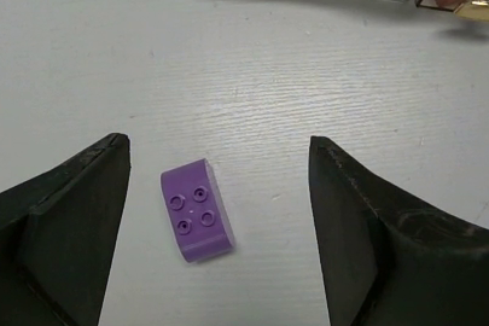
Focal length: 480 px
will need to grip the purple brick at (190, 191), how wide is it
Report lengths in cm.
The estimated width of the purple brick at (190, 191) is 3.5 cm.
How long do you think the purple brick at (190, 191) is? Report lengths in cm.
Physically, the purple brick at (190, 191) is about 6.0 cm in length.
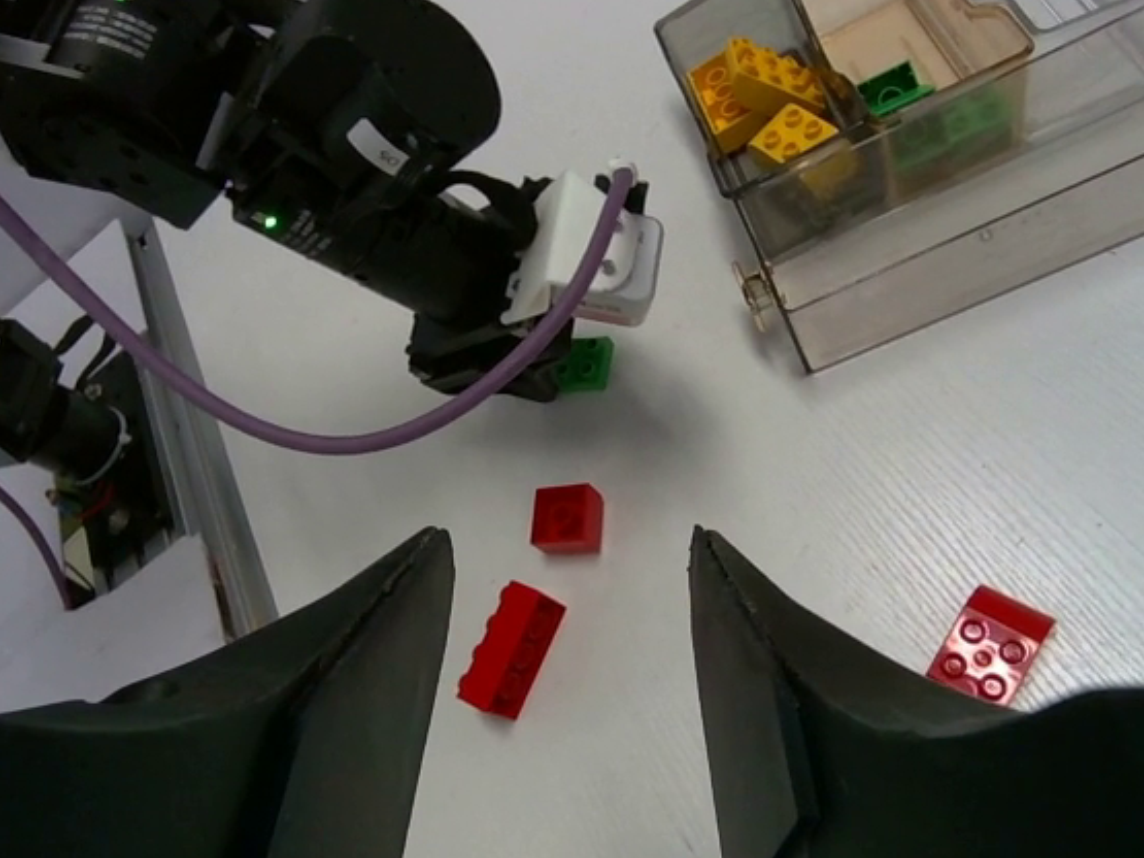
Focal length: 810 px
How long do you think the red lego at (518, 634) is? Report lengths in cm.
Physically, the red lego at (518, 634) is about 6.1 cm in length.
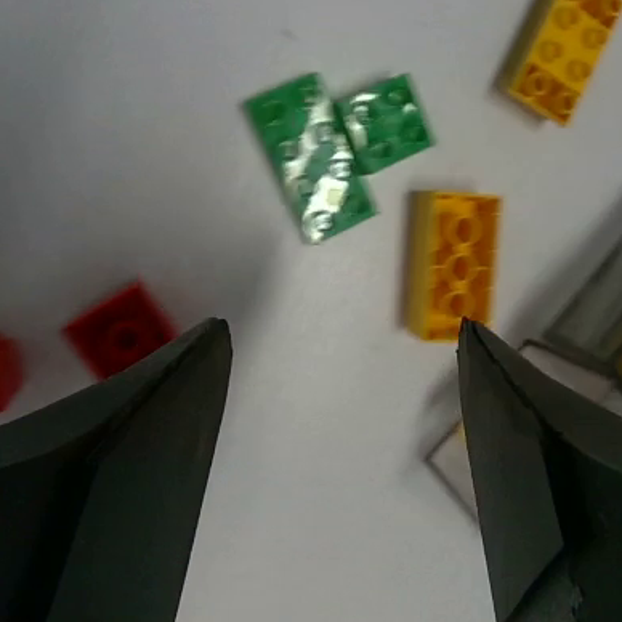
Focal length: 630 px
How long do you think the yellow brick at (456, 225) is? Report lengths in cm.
Physically, the yellow brick at (456, 225) is about 6.3 cm in length.
